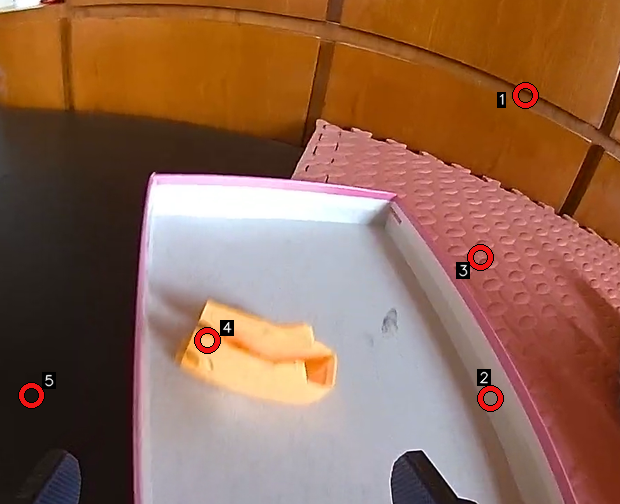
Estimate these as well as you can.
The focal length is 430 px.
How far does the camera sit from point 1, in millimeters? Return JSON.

{"value_mm": 477}

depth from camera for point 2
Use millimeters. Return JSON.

{"value_mm": 218}

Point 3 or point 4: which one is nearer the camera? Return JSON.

{"value": "point 4"}

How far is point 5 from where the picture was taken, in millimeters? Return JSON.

{"value_mm": 186}

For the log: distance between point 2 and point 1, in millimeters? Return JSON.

{"value_mm": 423}

